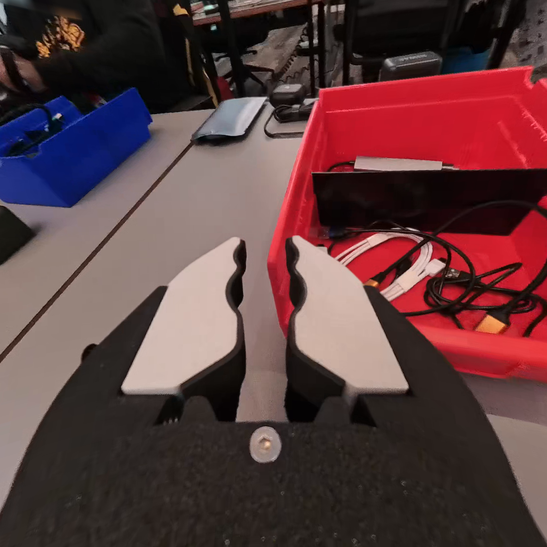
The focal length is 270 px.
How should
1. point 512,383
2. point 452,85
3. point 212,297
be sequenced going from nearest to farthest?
1. point 212,297
2. point 512,383
3. point 452,85

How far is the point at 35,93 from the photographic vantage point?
2.209ft

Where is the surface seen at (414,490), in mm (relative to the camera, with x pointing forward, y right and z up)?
(46, 23, -35)

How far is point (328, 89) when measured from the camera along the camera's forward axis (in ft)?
1.02

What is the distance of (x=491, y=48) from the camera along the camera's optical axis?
1752 millimetres

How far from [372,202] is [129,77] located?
89.6 centimetres

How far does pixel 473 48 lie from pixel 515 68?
6.922 feet

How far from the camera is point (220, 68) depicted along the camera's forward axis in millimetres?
2744

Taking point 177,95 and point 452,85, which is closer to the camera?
point 452,85

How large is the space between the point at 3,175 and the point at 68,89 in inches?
18.61

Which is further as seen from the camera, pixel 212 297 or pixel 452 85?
pixel 452 85

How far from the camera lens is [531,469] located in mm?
164

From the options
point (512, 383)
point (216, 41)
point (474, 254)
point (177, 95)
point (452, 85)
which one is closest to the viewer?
point (512, 383)

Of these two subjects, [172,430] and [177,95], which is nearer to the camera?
[172,430]

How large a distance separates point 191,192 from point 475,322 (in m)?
0.39

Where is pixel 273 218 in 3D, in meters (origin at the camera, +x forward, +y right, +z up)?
(0.338, -0.001, 0.072)

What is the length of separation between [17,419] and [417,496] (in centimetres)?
31.8

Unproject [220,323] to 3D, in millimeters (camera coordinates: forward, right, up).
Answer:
(80, -16, -15)

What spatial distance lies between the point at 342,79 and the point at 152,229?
235.8cm

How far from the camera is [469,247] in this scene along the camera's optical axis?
0.26 metres

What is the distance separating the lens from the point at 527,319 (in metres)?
0.21

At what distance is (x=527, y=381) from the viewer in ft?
0.62

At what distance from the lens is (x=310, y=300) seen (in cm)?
8.8
